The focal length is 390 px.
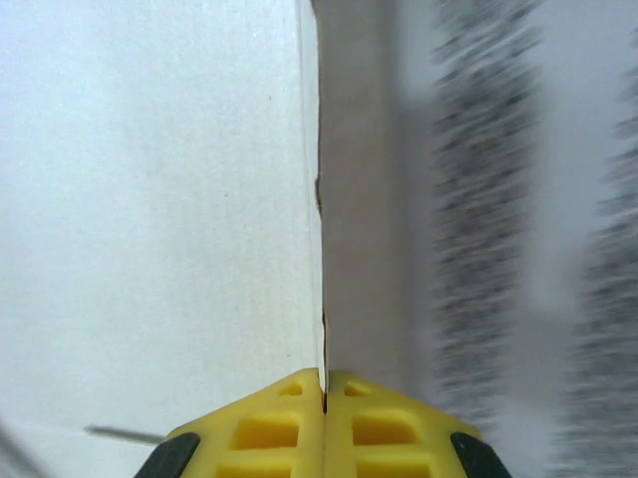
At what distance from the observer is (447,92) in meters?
0.329

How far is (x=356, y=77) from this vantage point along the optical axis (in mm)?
297

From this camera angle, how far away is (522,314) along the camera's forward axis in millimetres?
380

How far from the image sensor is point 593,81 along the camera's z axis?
26.9 cm

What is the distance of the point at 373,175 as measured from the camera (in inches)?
13.43

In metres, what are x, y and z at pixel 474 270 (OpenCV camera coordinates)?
(0.155, 0.027, 0.391)

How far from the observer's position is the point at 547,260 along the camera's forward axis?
343 mm

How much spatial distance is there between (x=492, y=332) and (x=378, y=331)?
0.399 feet

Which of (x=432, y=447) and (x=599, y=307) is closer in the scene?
(x=432, y=447)

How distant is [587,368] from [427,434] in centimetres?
39.1

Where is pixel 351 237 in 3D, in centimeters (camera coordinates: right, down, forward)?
(2.7, -0.5, 33.1)

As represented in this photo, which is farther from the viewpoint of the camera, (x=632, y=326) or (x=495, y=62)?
(x=632, y=326)

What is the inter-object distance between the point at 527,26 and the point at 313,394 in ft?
1.019

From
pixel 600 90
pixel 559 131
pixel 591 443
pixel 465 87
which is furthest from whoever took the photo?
pixel 591 443

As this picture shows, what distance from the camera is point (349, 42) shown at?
28.3cm

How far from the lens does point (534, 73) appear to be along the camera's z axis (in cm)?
28.7

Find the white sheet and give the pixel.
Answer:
[150, 199]

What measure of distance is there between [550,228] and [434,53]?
0.177m
